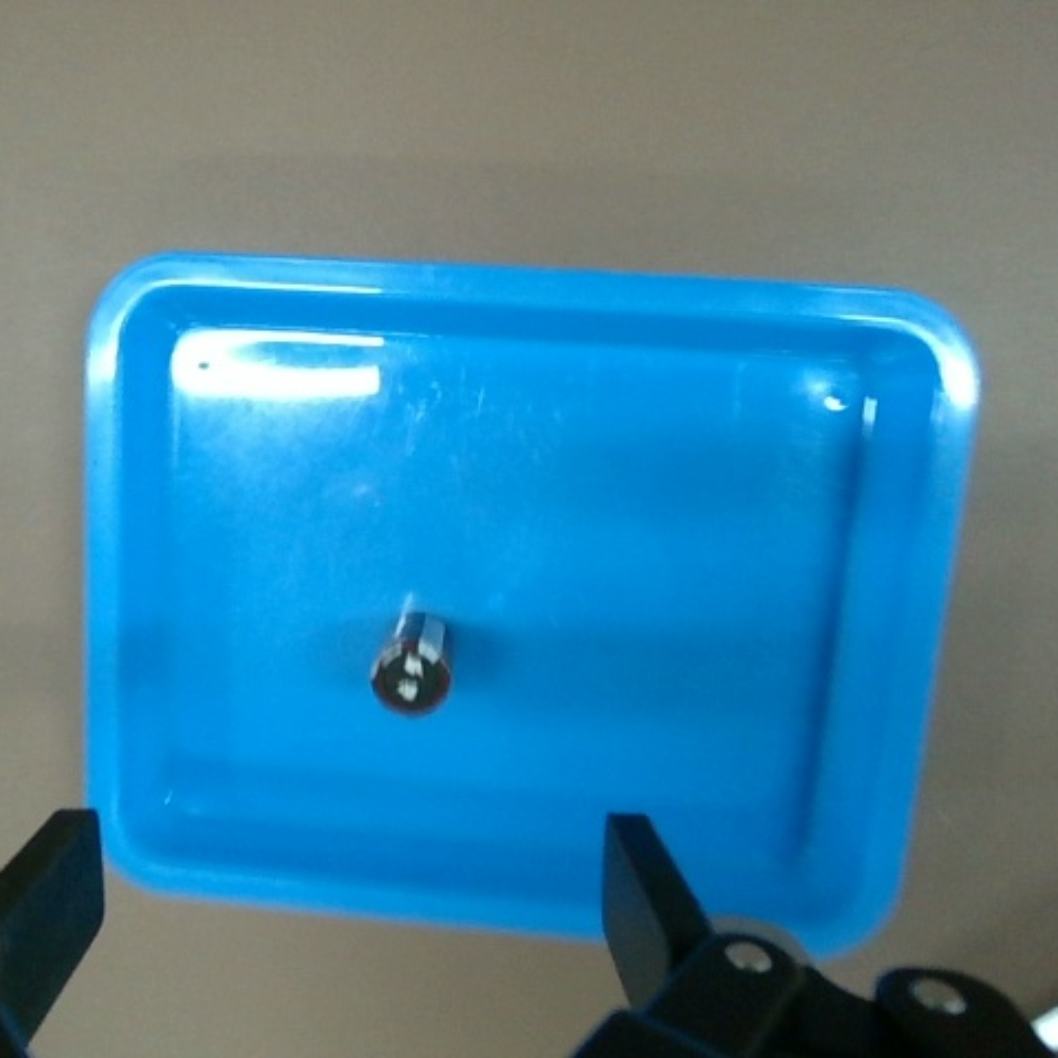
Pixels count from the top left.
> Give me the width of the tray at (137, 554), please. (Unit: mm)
335 millimeters
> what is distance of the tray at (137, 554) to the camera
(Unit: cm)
35.5 centimeters
